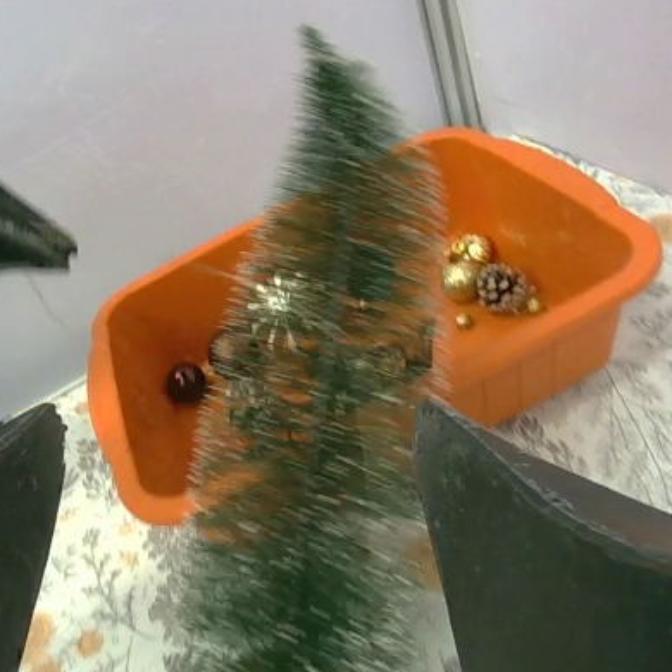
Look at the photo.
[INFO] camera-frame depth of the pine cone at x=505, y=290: 534 mm
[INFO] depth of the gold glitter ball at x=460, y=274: 568 mm
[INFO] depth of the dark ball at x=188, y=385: 603 mm
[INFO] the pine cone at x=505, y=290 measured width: 42 mm
